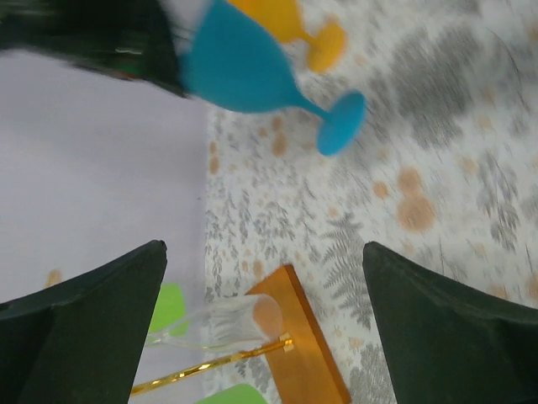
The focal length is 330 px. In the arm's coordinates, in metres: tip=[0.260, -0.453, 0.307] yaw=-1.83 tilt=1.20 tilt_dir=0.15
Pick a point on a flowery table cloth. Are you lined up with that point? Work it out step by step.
Flowery table cloth: pixel (435, 181)
Spot straight below the gripper: (460, 251)
Error right in the picture: about -0.018 m
Error up in the picture: about 0.081 m
Picture right, in the arm's axes = (cos(yaw), sin(yaw)) = (cos(-1.83), sin(-1.83)) = (-0.256, -0.967)
Picture up, in the arm's axes = (-sin(yaw), cos(yaw)) = (0.967, -0.256)
Move = error right * picture right + error up * picture up = -0.018 * (-0.256, -0.967) + 0.081 * (0.967, -0.256) = (0.083, -0.003) m
Target = tip + move = (0.260, -0.453) + (0.083, -0.003) = (0.343, -0.456) m
Distance to move = sqrt(0.083^2 + (-0.003)^2) = 0.083 m
Lined up (within 0.02 m)? 0.083 >= 0.02, so no
